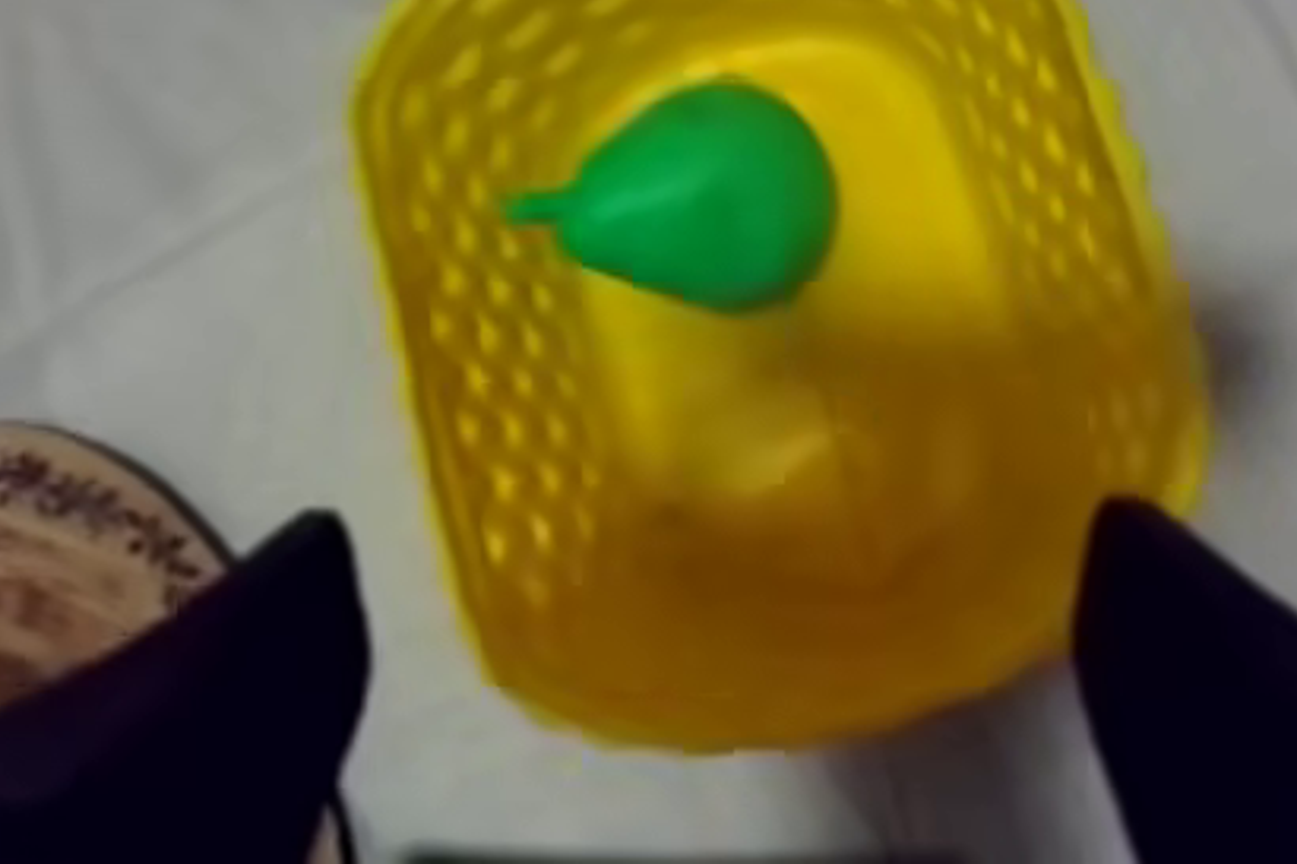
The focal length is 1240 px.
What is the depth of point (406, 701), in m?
0.375
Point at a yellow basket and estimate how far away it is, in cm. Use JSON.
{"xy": [1064, 150], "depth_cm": 31.3}
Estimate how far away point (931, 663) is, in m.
0.280
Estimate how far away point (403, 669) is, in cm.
37.7
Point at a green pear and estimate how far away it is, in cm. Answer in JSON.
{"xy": [707, 197], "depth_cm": 34.4}
